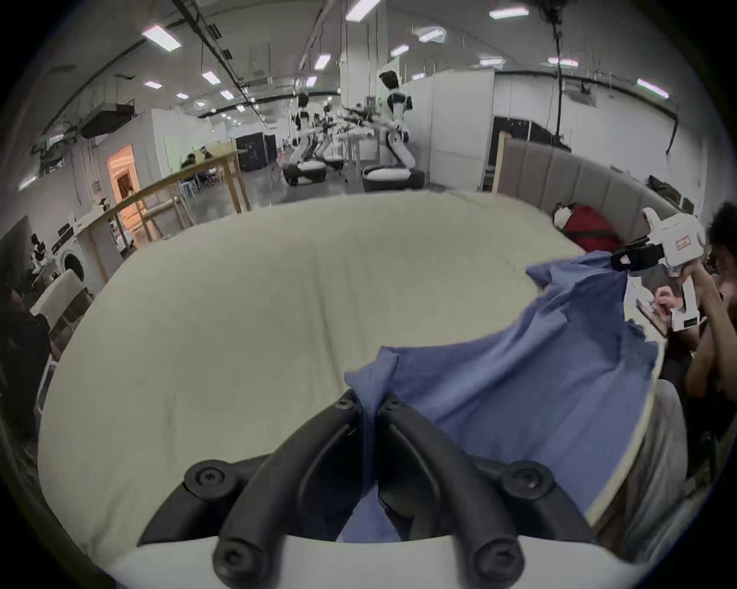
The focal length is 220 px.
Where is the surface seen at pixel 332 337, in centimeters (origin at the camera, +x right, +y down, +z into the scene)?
(-4.9, 5.7, 28.5)

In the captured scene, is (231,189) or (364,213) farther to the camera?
(231,189)

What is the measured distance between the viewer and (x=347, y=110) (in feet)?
5.401

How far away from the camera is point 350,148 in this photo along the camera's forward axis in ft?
11.688

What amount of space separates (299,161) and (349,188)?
105.6 cm

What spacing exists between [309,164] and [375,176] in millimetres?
1524

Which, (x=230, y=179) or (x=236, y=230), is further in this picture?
(x=230, y=179)

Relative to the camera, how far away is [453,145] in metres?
2.365

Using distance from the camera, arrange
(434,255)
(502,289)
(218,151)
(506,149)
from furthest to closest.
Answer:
1. (218,151)
2. (506,149)
3. (434,255)
4. (502,289)

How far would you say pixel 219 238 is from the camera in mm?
582

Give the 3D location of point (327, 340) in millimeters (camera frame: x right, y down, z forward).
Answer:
(-55, 60, 280)

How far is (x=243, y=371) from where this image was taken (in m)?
0.238

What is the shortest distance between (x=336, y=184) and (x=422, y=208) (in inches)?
115.08

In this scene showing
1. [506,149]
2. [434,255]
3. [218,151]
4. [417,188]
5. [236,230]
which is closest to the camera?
[434,255]

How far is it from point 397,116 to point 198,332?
2.454 m

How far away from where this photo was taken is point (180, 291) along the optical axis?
1.217 feet

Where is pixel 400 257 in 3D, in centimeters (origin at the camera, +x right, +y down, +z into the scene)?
(6.5, -8.0, 44.7)

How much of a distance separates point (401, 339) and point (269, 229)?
53.0 cm

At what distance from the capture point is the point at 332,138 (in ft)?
12.442

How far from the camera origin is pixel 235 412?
0.636 ft

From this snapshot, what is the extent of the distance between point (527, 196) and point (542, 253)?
24.32 inches

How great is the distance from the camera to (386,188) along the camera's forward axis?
87.36 inches

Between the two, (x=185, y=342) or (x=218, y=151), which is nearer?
(x=185, y=342)
